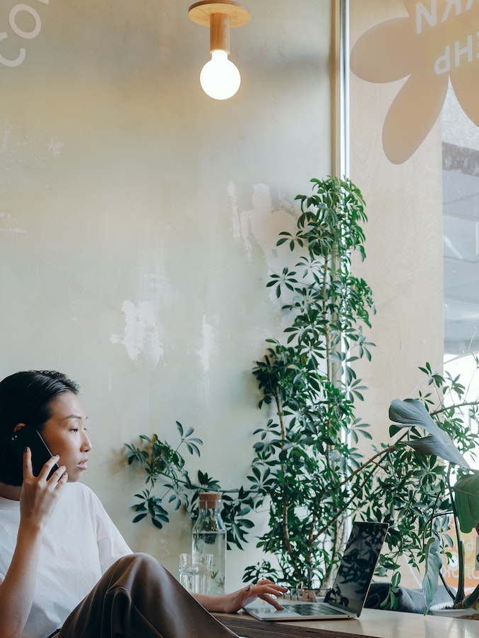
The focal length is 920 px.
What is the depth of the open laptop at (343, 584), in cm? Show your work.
Opposite edges: (259, 620), (386, 523)
Actual size: about 41.7 cm
Size in the image = sqrt((386 - 259)^2 + (620 - 523)^2) = 160 px
Depth = focal length * actual size / size in the image = 920 * 41.7 / 160 = 239.8 cm
